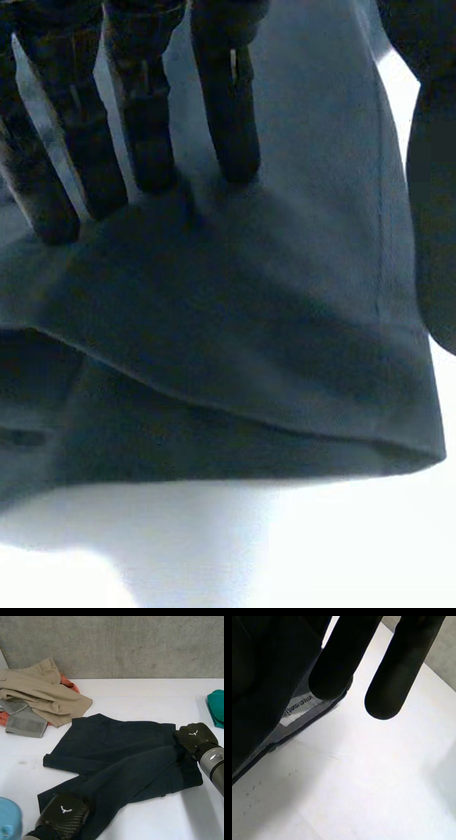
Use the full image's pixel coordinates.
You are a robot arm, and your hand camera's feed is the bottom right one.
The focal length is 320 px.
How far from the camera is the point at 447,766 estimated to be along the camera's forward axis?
1.300 feet

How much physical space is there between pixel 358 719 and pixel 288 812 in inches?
6.11

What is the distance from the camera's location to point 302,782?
21.8 centimetres

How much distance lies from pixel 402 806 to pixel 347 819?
0.240ft

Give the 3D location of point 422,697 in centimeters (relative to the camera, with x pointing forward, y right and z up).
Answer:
(50.8, 11.7, 4.7)

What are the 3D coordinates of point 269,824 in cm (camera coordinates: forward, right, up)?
(17.9, -4.3, -5.5)

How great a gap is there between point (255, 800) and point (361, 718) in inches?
6.83

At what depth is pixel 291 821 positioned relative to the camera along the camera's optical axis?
19.1 cm

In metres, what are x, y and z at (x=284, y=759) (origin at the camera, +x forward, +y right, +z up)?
(0.219, -0.042, -0.022)

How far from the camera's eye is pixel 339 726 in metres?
0.296

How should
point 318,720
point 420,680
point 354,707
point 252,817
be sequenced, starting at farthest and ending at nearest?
point 420,680 → point 354,707 → point 318,720 → point 252,817

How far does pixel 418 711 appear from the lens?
1.480 ft

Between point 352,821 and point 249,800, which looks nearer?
point 249,800

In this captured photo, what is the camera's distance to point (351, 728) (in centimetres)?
30.6

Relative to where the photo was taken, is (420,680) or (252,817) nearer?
(252,817)

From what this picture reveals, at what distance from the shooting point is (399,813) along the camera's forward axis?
27.2cm

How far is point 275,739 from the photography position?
0.224 meters

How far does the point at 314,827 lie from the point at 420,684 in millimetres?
401

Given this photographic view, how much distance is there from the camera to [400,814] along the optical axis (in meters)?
0.271

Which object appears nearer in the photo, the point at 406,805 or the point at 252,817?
the point at 252,817

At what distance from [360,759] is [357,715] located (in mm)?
63

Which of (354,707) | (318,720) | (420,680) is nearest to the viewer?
(318,720)

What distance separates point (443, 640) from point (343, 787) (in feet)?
1.643
